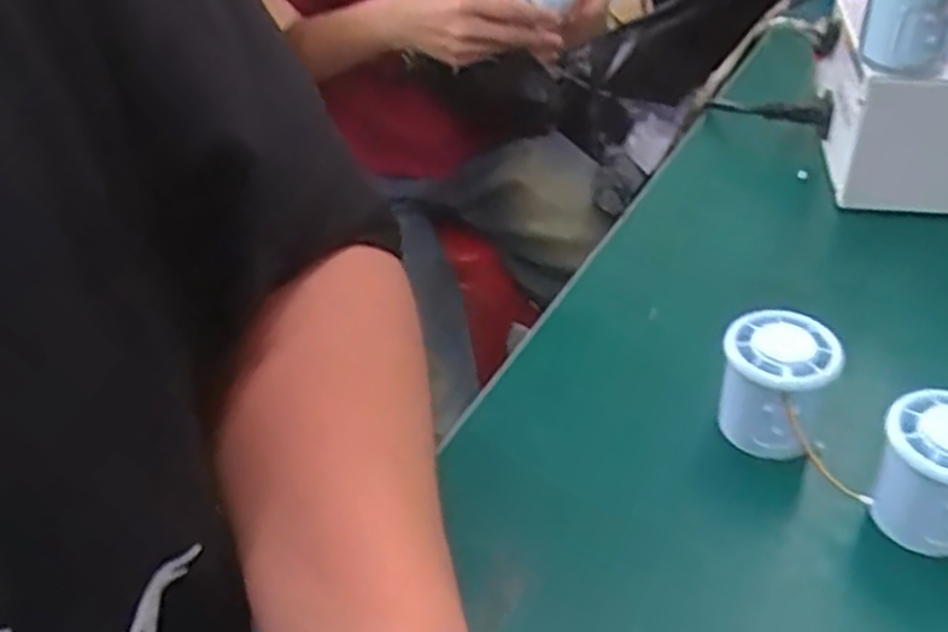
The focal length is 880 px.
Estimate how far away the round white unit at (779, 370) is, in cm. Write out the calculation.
Edge pixels: (781, 309), (781, 461)
Real size ≈ 7.8 cm
Size in pixels = 461 - 309 = 152 px
Distance = focal length · real size / size in pixels = 880 · 7.8 / 152 = 45.2 cm
